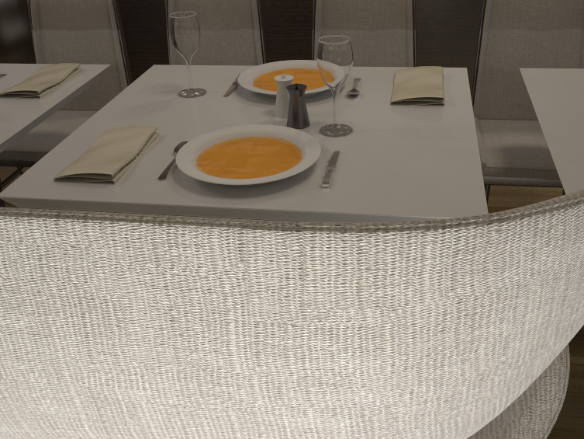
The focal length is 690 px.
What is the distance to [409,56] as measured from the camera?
8.02ft

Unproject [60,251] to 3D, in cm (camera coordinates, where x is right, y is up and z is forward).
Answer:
(-23, -3, 67)

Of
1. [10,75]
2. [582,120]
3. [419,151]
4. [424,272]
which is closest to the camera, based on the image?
[424,272]

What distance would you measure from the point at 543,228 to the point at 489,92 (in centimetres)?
194

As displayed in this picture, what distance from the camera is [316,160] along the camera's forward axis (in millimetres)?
1537

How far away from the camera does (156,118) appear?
182 cm

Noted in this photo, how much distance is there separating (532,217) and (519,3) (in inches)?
75.8

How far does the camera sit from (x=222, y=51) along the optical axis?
2562mm

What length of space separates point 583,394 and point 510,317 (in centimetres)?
144

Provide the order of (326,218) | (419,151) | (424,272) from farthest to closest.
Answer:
(419,151) > (326,218) > (424,272)

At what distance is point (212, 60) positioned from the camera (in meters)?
2.58

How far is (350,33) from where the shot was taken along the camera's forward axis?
245cm

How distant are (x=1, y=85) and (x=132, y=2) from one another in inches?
66.5

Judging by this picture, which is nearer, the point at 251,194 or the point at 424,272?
the point at 424,272

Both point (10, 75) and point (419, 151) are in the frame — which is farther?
point (10, 75)

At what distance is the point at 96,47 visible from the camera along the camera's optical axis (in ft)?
8.72

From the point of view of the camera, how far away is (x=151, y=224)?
2.11ft

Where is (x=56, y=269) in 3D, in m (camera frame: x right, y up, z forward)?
(-0.23, -0.05, 0.68)

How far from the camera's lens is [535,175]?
2091 millimetres

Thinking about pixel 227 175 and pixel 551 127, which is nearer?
pixel 227 175

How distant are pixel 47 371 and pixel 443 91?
4.50ft

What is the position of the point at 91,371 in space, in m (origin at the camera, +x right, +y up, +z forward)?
(-0.21, -0.16, 0.74)

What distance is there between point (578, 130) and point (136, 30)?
8.97 ft
